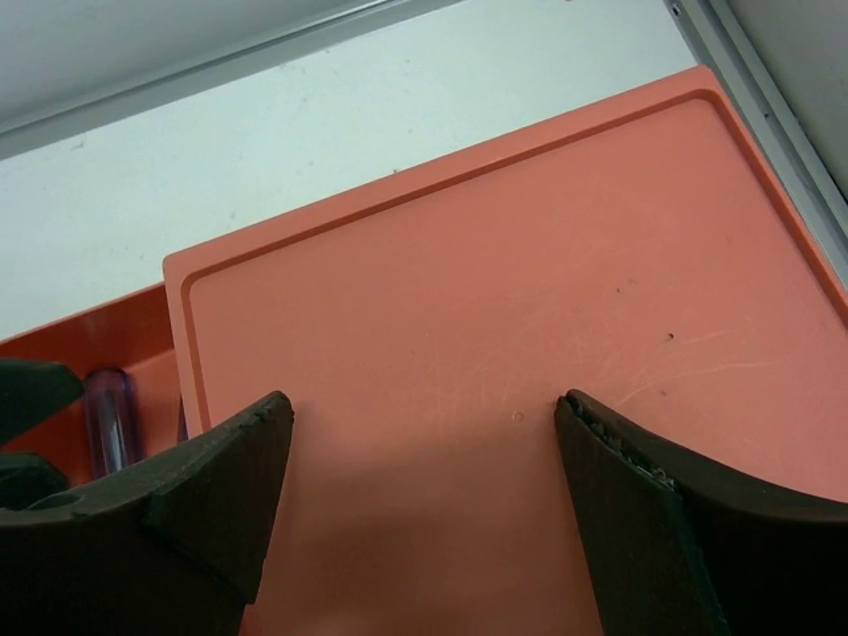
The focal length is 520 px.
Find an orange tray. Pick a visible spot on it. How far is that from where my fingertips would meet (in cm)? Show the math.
Where the fingertips would meet: at (423, 403), depth ≈ 14.9 cm
Orange tray: at (616, 251), depth ≈ 15.9 cm
Ahead = object depth − fingertip depth = 15.9 − 14.9 = 1.0 cm
Right of the fingertips ≈ 5.9 cm
Down from the fingertips ≈ -4.5 cm
Total distance = √(ahead² + right² + down²) = √(1.0² + 5.9² + (-4.5)²) = 7.5 cm
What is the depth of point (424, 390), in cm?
15.7
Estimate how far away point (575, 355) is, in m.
0.152
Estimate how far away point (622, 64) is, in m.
0.345
